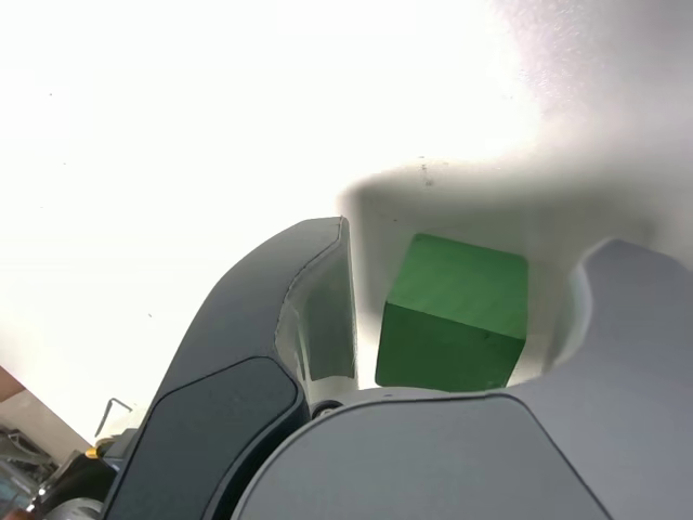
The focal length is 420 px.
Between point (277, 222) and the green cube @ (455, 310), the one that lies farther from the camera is point (277, 222).
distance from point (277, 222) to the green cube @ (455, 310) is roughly 8 centimeters
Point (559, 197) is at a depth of 13 centimeters.
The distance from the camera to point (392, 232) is 16 centimeters.
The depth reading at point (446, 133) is 13 centimeters.
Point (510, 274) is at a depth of 14 centimeters.
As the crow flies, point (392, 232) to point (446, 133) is 4 centimeters.
